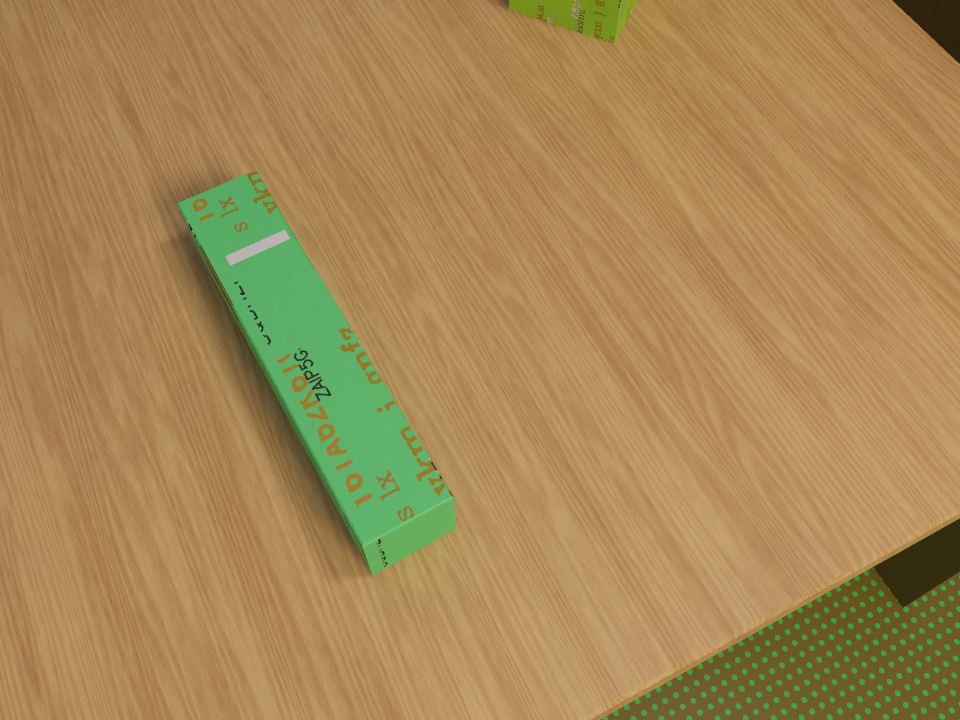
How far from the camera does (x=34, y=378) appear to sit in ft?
1.445

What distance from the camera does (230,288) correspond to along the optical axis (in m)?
0.418

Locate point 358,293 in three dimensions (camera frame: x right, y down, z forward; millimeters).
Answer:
(-61, -33, 464)

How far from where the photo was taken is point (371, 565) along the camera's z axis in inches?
15.02

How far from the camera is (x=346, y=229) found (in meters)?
0.483

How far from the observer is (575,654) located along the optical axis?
0.377 metres

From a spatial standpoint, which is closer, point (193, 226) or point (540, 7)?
point (193, 226)

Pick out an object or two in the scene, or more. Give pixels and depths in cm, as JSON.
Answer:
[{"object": "box", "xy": [320, 374], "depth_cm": 39.6}]

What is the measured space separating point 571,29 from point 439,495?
321mm

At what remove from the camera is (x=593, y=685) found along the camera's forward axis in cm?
37.2

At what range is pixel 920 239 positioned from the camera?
479 millimetres

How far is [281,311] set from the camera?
41.2 cm

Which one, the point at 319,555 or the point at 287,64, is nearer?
the point at 319,555

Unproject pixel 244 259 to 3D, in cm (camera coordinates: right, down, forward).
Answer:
(-10.8, -4.6, 42.5)

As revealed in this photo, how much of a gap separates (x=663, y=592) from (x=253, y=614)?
0.565 ft

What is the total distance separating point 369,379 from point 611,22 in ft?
0.912

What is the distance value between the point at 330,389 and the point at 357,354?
0.065 ft

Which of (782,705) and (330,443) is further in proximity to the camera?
(782,705)
